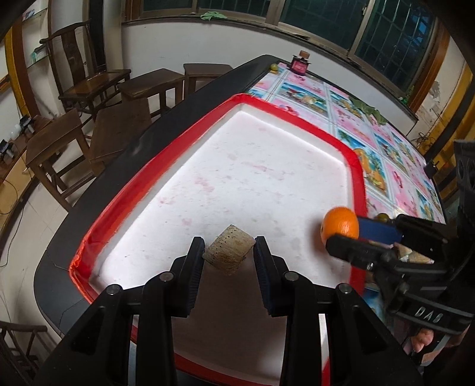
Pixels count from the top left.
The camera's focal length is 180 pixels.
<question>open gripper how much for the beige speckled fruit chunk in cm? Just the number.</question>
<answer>2.2</answer>
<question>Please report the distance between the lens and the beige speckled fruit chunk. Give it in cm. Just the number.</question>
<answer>10.4</answer>
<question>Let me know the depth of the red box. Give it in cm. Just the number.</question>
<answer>45.7</answer>
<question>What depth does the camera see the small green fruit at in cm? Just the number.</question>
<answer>44.2</answer>
